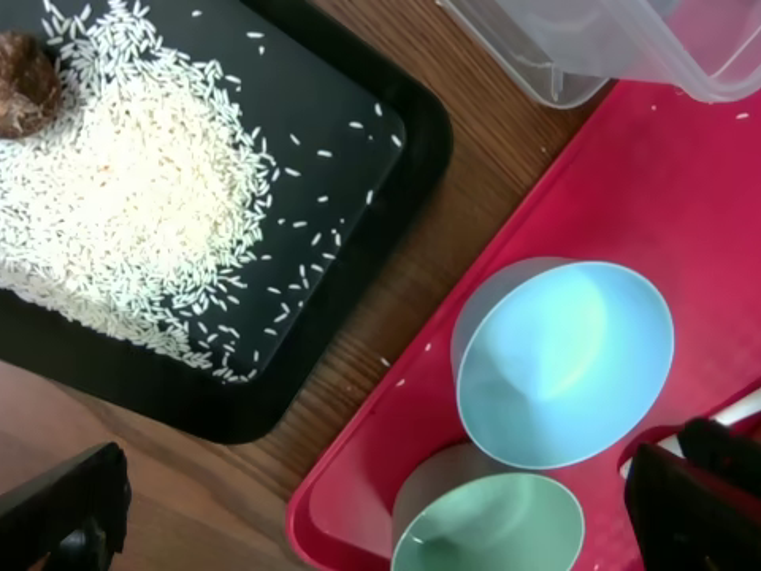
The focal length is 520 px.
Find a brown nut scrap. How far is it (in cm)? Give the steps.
Pixel: (8, 88)
Endpoints: (7, 32), (7, 138)
Span in pixels = 138 − 32 = 106 px
Real span ≈ 3.8 cm
Depth = focal length × real span ÷ span in pixels = 520 × 3.8 ÷ 106 = 18.6 cm
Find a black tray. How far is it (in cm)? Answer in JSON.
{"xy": [347, 95], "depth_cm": 23.8}
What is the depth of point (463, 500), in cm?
34.1
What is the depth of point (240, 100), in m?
0.229
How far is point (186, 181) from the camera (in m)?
0.228
